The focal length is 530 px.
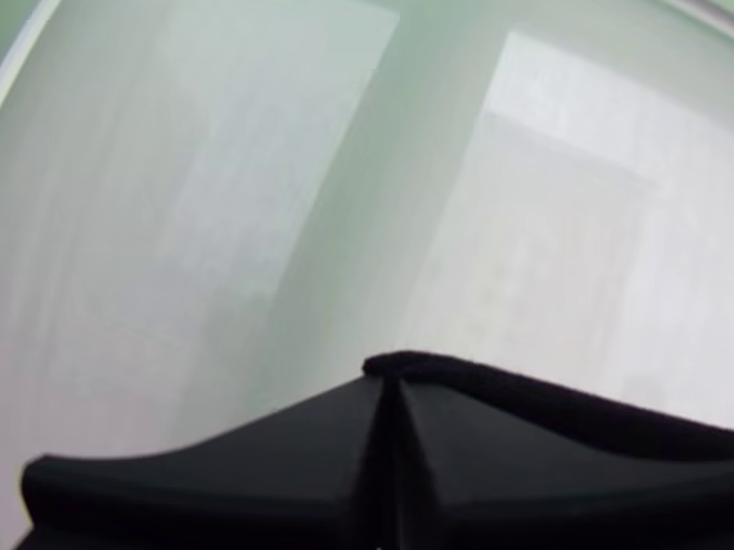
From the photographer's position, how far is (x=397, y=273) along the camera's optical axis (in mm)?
515

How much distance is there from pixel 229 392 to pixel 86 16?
0.53 meters

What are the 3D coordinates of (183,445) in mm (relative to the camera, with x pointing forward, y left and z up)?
(501, 189, -176)

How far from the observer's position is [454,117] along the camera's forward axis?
20.92 inches

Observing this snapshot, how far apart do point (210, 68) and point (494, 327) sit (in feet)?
1.39

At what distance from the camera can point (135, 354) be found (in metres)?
0.52

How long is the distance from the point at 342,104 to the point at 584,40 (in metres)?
0.29

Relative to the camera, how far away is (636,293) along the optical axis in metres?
0.49

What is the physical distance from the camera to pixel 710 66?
1.703 feet

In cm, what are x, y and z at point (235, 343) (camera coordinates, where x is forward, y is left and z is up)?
(51.5, 13.2, -6.9)

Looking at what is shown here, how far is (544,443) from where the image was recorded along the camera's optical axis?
6.2cm

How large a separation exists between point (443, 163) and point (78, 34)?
51.2 centimetres

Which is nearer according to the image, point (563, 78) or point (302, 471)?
point (302, 471)

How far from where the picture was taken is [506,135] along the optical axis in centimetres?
52.5

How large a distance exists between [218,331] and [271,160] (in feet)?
0.61

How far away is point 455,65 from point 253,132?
23.2cm

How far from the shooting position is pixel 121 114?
1.826 feet

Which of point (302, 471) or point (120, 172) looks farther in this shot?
point (120, 172)

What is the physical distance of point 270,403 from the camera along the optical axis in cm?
50.5

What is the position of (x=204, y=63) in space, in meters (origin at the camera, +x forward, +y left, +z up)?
(0.559, 0.191, 0.243)
